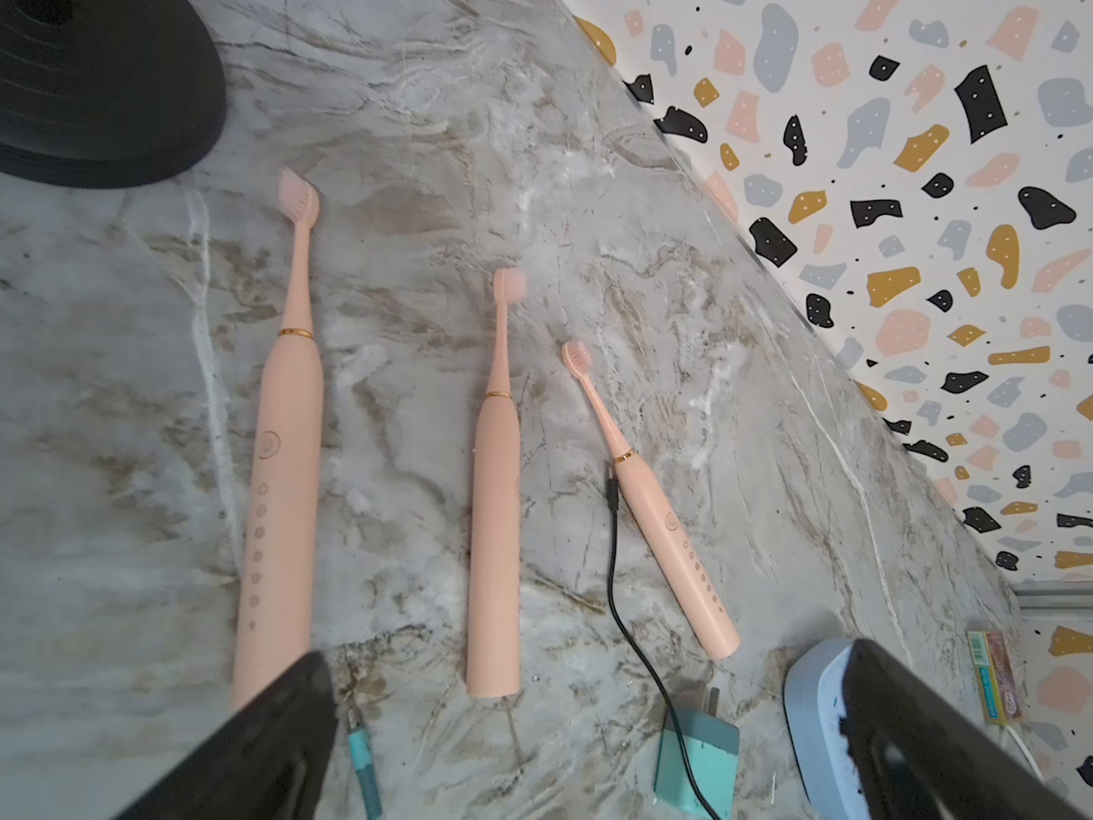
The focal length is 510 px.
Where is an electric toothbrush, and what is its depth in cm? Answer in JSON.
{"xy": [664, 543], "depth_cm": 31.4}
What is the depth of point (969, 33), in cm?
37.6
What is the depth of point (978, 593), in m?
0.64
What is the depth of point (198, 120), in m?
0.23
